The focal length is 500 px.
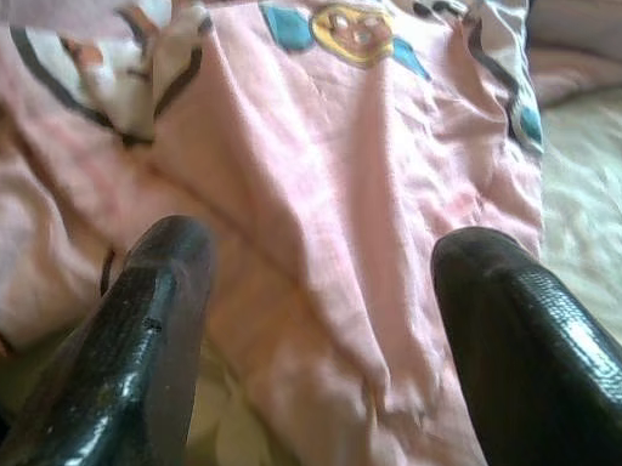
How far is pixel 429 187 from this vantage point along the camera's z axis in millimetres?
315

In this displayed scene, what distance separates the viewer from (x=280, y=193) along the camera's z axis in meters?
0.255

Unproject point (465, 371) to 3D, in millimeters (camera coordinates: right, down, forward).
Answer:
(28, 25, 91)

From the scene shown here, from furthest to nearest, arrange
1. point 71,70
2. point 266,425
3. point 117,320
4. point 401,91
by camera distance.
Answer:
point 401,91, point 71,70, point 266,425, point 117,320

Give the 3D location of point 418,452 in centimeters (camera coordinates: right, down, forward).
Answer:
(4.8, 9.9, 22.7)

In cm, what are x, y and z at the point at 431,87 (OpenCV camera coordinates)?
(9.1, -11.1, 37.4)

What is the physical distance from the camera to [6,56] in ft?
0.931

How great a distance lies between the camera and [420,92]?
0.363 meters

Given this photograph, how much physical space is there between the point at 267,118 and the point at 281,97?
0.026 metres

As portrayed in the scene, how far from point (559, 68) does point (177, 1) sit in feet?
1.166

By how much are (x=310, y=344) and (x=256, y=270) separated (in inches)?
1.88

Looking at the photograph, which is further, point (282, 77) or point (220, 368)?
point (282, 77)

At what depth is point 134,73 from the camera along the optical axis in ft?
1.024

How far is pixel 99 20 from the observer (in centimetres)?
37.6

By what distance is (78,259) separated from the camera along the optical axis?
25.7 cm

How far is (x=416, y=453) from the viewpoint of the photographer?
0.742ft

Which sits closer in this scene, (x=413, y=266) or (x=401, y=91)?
(x=413, y=266)

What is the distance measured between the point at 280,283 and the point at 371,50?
0.200 m

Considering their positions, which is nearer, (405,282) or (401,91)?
(405,282)

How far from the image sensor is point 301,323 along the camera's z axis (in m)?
0.245

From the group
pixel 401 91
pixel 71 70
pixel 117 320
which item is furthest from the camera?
pixel 401 91

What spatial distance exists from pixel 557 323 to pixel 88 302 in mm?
245

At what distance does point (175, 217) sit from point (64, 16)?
13.53 inches
